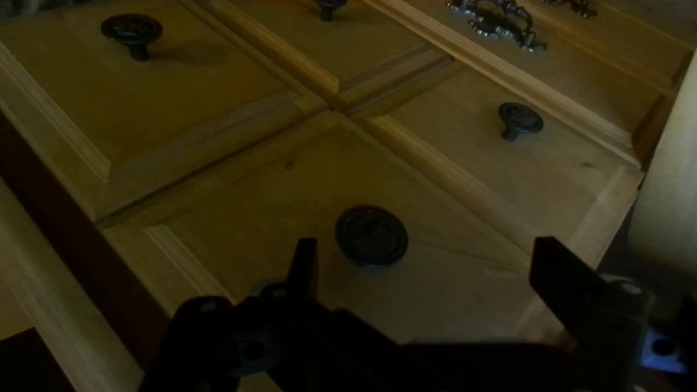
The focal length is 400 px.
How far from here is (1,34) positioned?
0.238 metres

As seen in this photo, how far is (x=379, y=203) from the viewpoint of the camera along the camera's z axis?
0.688 feet

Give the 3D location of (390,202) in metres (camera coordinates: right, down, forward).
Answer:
(0.021, 0.002, 0.212)

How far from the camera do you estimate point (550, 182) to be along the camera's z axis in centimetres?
24.7

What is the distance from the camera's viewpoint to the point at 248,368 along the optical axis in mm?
114

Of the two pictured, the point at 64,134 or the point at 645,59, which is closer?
the point at 64,134

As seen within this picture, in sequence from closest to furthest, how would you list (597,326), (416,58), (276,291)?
(597,326) → (276,291) → (416,58)

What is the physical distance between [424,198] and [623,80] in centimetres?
24.8

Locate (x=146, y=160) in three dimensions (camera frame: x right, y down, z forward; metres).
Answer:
(-0.097, -0.018, 0.191)

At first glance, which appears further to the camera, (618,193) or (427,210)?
(618,193)

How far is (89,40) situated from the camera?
24.7 cm

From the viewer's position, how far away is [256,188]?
0.651 ft

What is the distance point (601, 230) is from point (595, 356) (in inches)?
7.17

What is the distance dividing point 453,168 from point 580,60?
0.210m

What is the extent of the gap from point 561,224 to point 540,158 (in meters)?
0.052

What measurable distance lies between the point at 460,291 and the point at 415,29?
0.251m

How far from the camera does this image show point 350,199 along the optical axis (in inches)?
8.15

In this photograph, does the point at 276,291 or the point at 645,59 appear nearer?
the point at 276,291

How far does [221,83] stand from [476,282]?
184 mm

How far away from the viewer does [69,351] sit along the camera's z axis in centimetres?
14.1

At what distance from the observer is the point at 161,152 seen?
19.5 cm

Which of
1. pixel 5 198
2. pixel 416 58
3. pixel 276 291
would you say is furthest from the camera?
pixel 416 58

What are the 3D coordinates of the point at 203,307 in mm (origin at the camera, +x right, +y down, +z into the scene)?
(-39, 28, 105)
